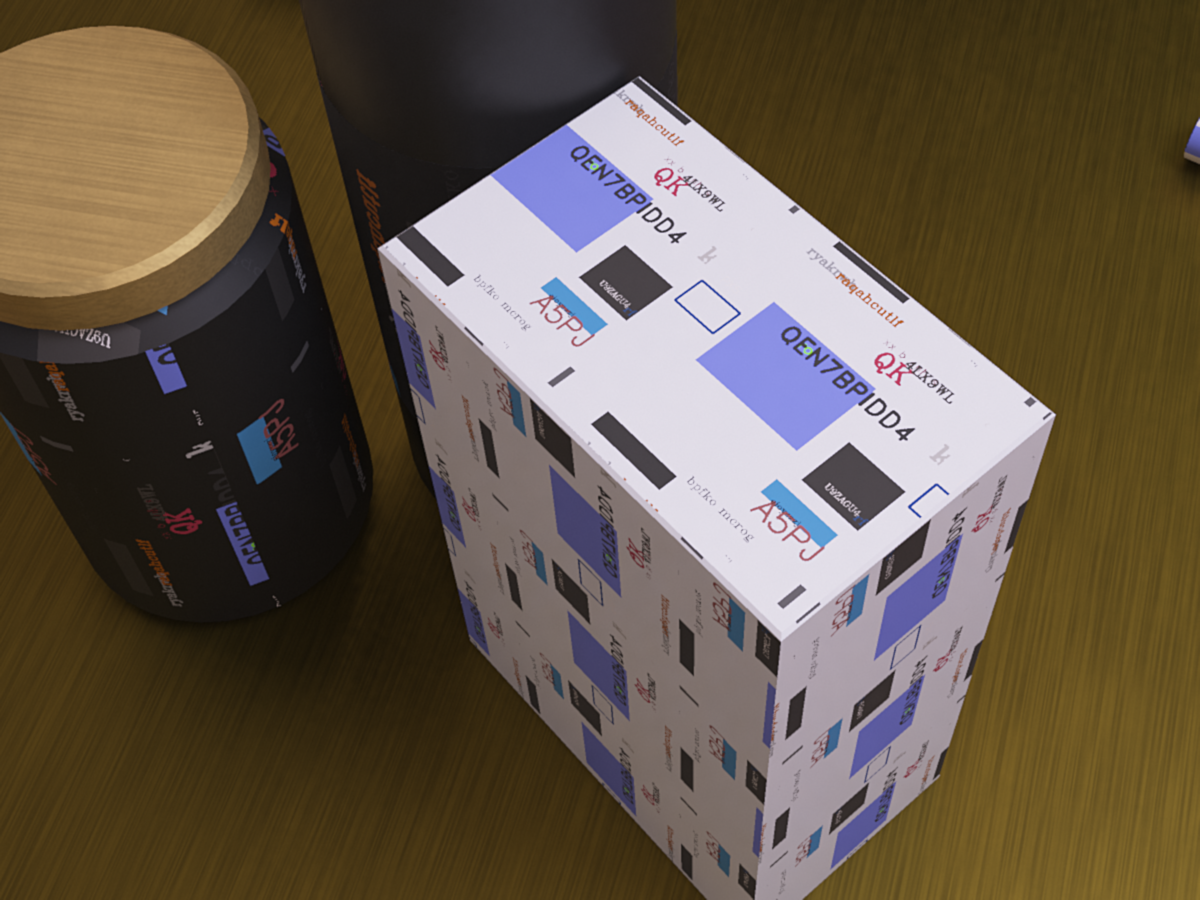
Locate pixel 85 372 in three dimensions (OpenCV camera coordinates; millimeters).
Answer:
(-106, -16, 359)

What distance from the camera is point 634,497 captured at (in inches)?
11.34

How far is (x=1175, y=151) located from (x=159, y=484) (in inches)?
12.79

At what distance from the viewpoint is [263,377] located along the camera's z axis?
15.24 inches

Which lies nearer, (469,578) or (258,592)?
(469,578)

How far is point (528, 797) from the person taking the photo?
43.2 centimetres

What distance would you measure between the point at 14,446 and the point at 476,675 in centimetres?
15.3

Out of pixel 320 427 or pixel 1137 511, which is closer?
pixel 320 427

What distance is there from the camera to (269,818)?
1.416ft

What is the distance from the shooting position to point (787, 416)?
294 millimetres

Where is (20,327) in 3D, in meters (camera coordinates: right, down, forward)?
(-0.118, -0.025, 0.357)

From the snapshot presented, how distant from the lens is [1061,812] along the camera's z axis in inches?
16.69

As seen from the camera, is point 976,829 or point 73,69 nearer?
point 73,69

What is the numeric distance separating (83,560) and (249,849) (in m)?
0.098

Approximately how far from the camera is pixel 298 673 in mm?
453

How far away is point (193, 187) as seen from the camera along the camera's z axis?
35.4 centimetres

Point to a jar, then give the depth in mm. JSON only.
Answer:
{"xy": [170, 328], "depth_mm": 358}

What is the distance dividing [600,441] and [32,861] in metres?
0.219
